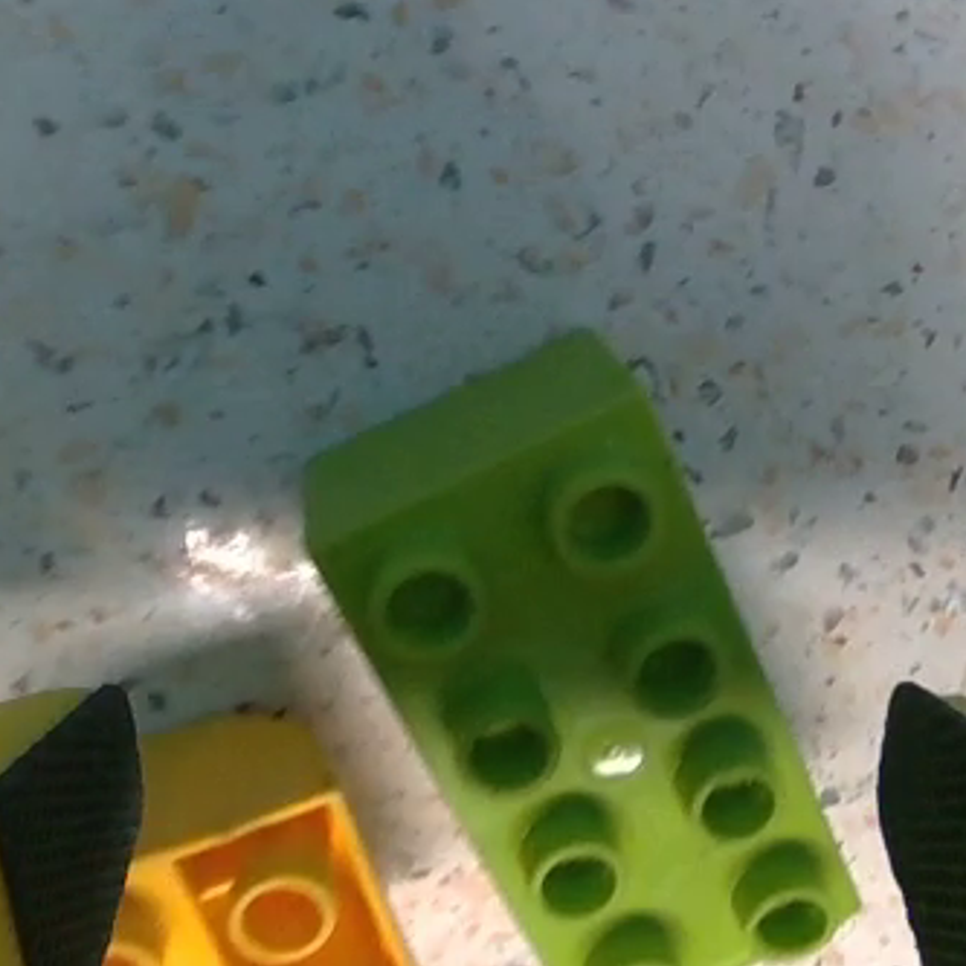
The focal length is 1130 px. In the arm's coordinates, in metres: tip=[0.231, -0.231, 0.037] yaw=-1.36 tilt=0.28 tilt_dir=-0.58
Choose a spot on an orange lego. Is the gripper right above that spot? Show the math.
Orange lego: at (253, 926)
Where the gripper would land: (501, 722)
Offset right in the picture ≈ -0.022 m
Offset up in the picture ≈ -0.019 m
Picture right, in the arm's axes = (cos(yaw), sin(yaw)) = (cos(-1.36), sin(-1.36)) = (0.209, -0.978)
Picture up, in the arm's axes = (-sin(yaw), cos(yaw)) = (0.978, 0.209)
Move = offset right × picture right + offset up × picture up = -0.022 × (0.209, -0.978) + (-0.019) × (0.978, 0.209) = (-0.023, 0.018) m
Target = tip + move = (0.231, -0.231) + (-0.023, 0.018) = (0.208, -0.213) m
Distance to move = √((-0.023)² + 0.018²) = 0.029 m
Lined up (within 0.02 m)? 0.029 ≥ 0.02, so no
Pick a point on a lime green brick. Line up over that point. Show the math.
Lime green brick: at (506, 535)
Where the gripper would land: (501, 722)
Offset right in the picture ≈ 0.001 m
Offset up in the picture ≈ 0.017 m
Picture right, in the arm's axes = (cos(yaw), sin(yaw)) = (cos(-1.36), sin(-1.36)) = (0.209, -0.978)
Picture up, in the arm's axes = (-sin(yaw), cos(yaw)) = (0.978, 0.209)
Move = offset right × picture right + offset up × picture up = 0.001 × (0.209, -0.978) + 0.017 × (0.978, 0.209) = (0.017, 0.003) m
Target = tip + move = (0.231, -0.231) + (0.017, 0.003) = (0.248, -0.228) m
Distance to move = √(0.017² + 0.003²) = 0.017 m
Lined up to begin with (within 0.02 m)? 0.017 < 0.02, so yes
